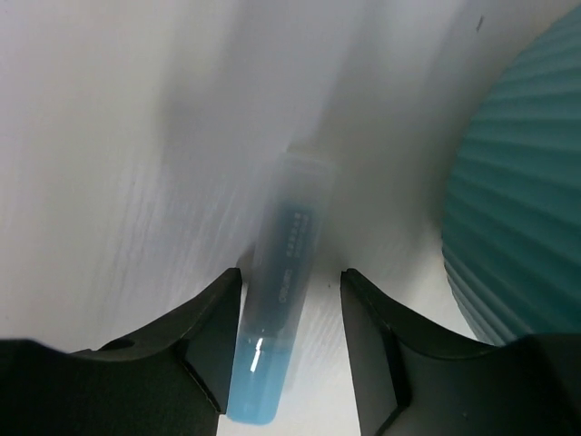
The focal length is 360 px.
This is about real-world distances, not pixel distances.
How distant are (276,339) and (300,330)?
0.038 ft

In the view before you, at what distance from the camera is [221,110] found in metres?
0.13

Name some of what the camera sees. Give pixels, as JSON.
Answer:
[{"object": "blue-capped clear tube", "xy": [290, 218]}]

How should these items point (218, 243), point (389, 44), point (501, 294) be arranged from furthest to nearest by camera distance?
point (218, 243)
point (389, 44)
point (501, 294)

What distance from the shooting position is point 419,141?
0.14 meters

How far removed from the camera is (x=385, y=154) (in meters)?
0.14

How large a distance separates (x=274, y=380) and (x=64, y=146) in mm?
131

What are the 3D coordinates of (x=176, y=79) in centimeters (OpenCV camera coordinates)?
(-4.4, -5.2, 12.9)

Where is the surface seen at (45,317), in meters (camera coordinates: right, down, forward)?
(-0.111, 0.042, 0.157)

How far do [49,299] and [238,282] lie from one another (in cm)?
8.8

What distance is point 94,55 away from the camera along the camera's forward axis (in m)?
0.13

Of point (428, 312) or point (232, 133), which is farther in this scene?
point (428, 312)

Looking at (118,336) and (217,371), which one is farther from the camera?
(118,336)

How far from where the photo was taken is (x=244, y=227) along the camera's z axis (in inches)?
5.72

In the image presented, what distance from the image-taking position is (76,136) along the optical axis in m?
0.14

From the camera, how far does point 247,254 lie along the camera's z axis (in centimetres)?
14.9

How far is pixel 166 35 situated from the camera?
12.5 centimetres

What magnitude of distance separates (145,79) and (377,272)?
4.64 inches
